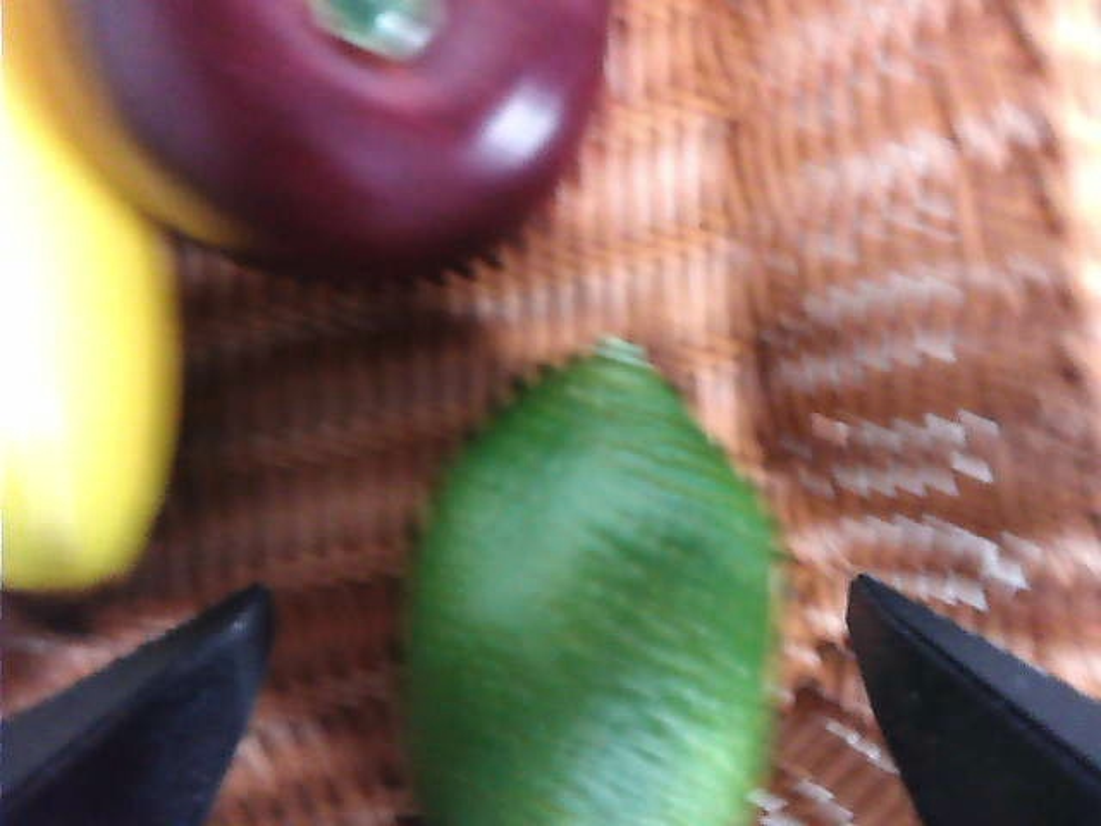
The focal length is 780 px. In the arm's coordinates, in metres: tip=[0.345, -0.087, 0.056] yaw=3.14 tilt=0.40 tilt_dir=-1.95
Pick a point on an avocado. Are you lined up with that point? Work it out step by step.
Avocado: at (594, 592)
Spot straight below the gripper: (569, 601)
Error right in the picture ≈ 0.000 m
Error up in the picture ≈ 0.007 m
Picture right, in the arm's axes = (cos(yaw), sin(yaw)) = (cos(3.14), sin(3.14)) = (-1.000, 0.002)
Picture up, in the arm's axes = (-sin(yaw), cos(yaw)) = (-0.002, -1.000)
Move = error right × picture right + error up × picture up = 0.000 × (-1.000, 0.002) + 0.007 × (-0.002, -1.000) = (0.000, -0.007) m
Target = tip + move = (0.345, -0.087) + (0.000, -0.007) = (0.345, -0.094) m
Distance to move = √(0.000² + (-0.007)²) = 0.007 m
Lined up (within 0.02 m)? 0.007 < 0.02, so yes
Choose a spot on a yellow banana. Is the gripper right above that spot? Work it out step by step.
Yellow banana: at (78, 394)
Spot straight below the gripper: (569, 601)
Error right in the picture ≈ -0.064 m
Error up in the picture ≈ 0.033 m
Picture right, in the arm's axes = (cos(yaw), sin(yaw)) = (cos(3.14), sin(3.14)) = (-1.000, 0.002)
Picture up, in the arm's axes = (-sin(yaw), cos(yaw)) = (-0.002, -1.000)
Move = error right × picture right + error up × picture up = -0.064 × (-1.000, 0.002) + 0.033 × (-0.002, -1.000) = (0.064, -0.033) m
Target = tip + move = (0.345, -0.087) + (0.064, -0.033) = (0.409, -0.120) m
Distance to move = √(0.064² + (-0.033)²) = 0.072 m
Lined up (within 0.02 m)? 0.072 ≥ 0.02, so no
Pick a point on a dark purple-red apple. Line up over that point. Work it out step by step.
Dark purple-red apple: at (344, 121)
Spot straight below the gripper: (569, 601)
Error right in the picture ≈ -0.029 m
Error up in the picture ≈ 0.060 m
Picture right, in the arm's axes = (cos(yaw), sin(yaw)) = (cos(3.14), sin(3.14)) = (-1.000, 0.002)
Picture up, in the arm's axes = (-sin(yaw), cos(yaw)) = (-0.002, -1.000)
Move = error right × picture right + error up × picture up = -0.029 × (-1.000, 0.002) + 0.060 × (-0.002, -1.000) = (0.029, -0.060) m
Target = tip + move = (0.345, -0.087) + (0.029, -0.060) = (0.374, -0.147) m
Distance to move = √(0.029² + (-0.060)²) = 0.067 m
Lined up before moving (within 0.02 m)? 0.067 ≥ 0.02, so no
